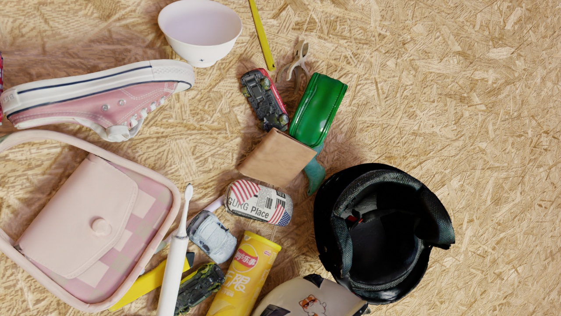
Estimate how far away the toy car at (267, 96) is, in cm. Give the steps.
Opposite edges: (249, 70), (283, 132)
Real size ≈ 12.1 cm
Size in pixels = √((283 - 249)² + (132 - 70)²) = 71 px
Focal length ≈ 400 px
Distance = focal length · real size / size in pixels = 400 · 12.1 / 71 = 68.2 cm
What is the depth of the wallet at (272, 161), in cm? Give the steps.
Opposite edges: (237, 169), (316, 152)
Real size ≈ 14.3 cm
Size in pixels = √((316 - 237)² + (169 - 152)²) = 81 px
Distance = focal length · real size / size in pixels = 400 · 14.3 / 81 = 70.6 cm
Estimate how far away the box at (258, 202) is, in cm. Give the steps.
Opposite edges: (224, 193), (292, 211)
Real size ≈ 12.6 cm
Size in pixels = √((292 - 224)² + (211 - 193)²) = 70 px
Distance = focal length · real size / size in pixels = 400 · 12.6 / 70 = 72.0 cm
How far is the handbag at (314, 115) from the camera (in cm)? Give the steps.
Opposite edges: (330, 77), (301, 142)
Real size ≈ 13.2 cm
Size in pixels = √((330 - 301)² + (142 - 77)²) = 71 px
Distance = focal length · real size / size in pixels = 400 · 13.2 / 71 = 74.4 cm
